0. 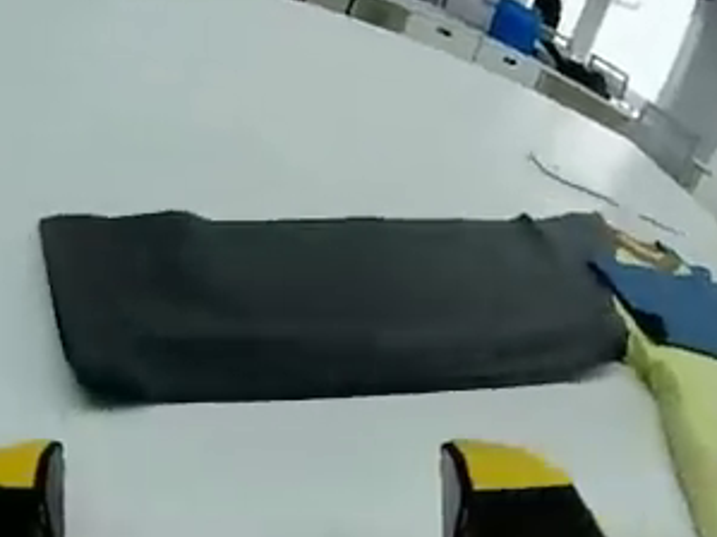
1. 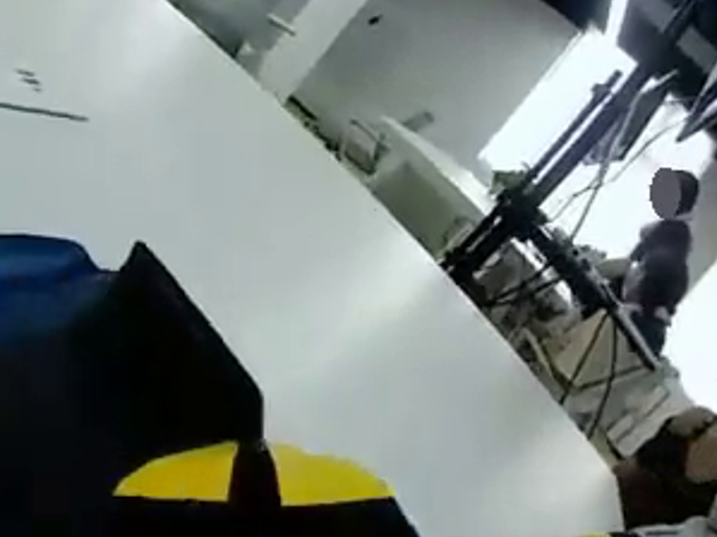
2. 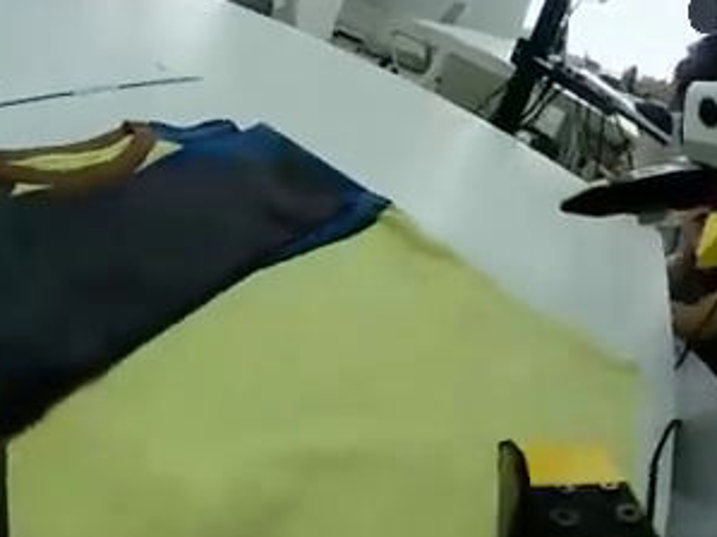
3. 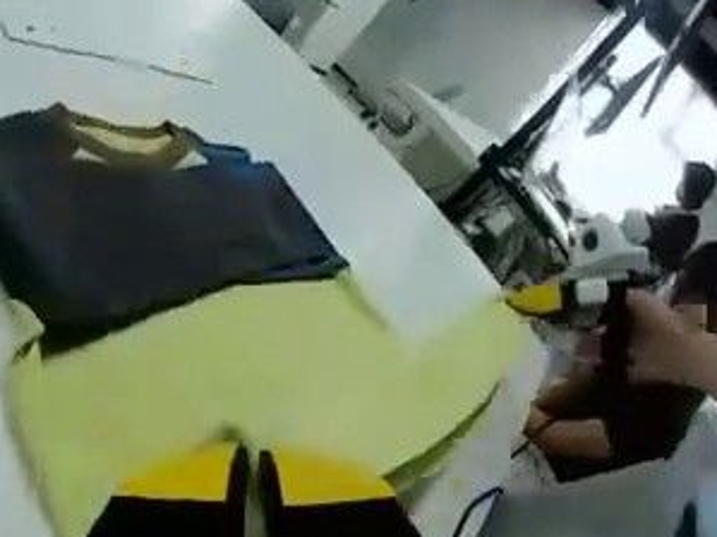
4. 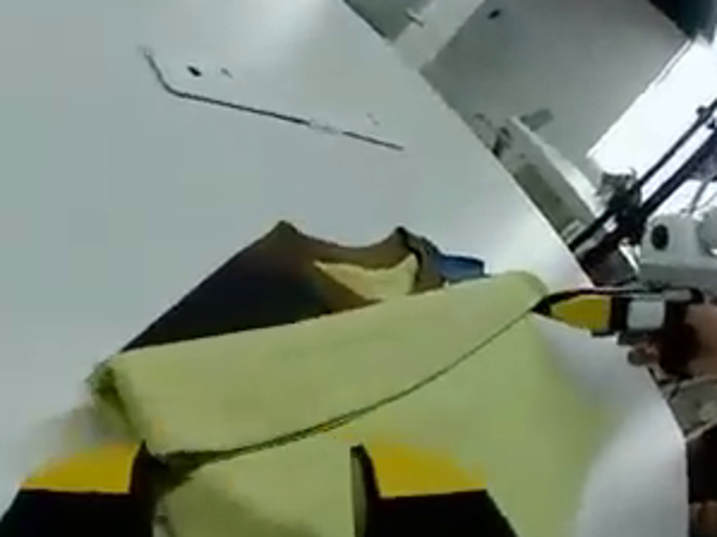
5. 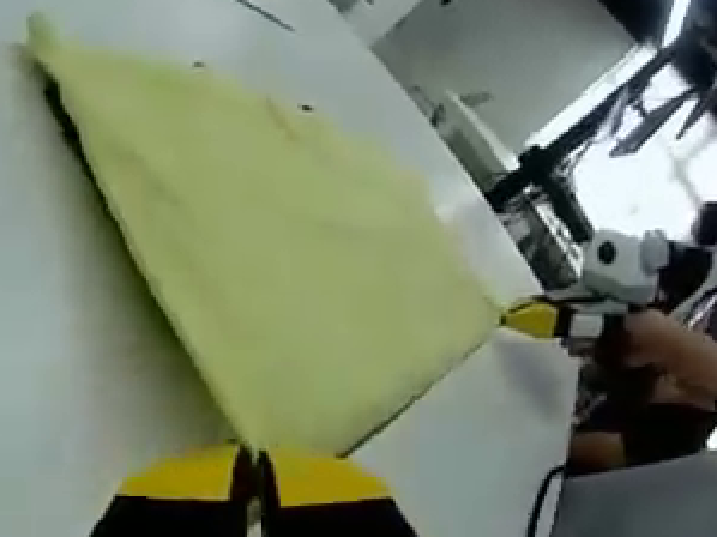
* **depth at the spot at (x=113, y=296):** 14.8 centimetres
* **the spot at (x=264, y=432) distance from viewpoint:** 16.1 centimetres
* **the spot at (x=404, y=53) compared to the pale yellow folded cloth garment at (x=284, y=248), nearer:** The pale yellow folded cloth garment at (x=284, y=248)
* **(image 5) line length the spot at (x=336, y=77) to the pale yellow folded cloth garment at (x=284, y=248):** 39.2 centimetres
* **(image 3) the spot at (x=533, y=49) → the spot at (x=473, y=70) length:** 65.5 centimetres
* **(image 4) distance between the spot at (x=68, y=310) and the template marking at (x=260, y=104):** 23.1 centimetres
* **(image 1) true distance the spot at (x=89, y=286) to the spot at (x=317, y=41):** 430.7 centimetres
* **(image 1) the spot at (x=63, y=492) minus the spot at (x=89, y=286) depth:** -5.8 centimetres
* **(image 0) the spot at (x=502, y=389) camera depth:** 21.6 centimetres
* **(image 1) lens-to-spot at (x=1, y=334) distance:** 12.3 centimetres
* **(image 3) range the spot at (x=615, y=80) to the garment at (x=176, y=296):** 200.1 centimetres
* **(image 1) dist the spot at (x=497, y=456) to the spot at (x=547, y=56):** 464.4 centimetres
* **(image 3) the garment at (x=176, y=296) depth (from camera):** 30.2 centimetres
